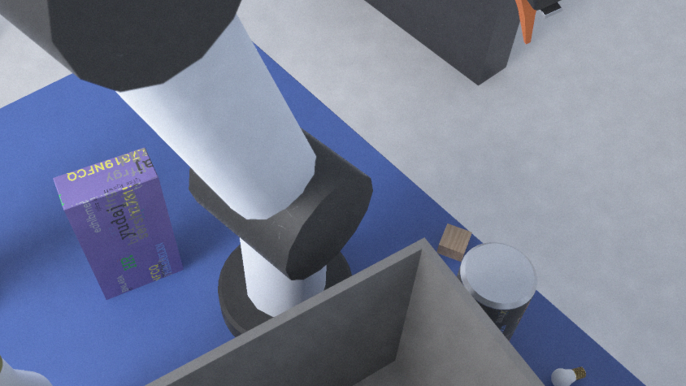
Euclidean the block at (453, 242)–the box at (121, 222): 36.3 centimetres.
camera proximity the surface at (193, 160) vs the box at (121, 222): The surface at (193, 160).
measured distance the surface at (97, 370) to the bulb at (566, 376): 47.4 centimetres.
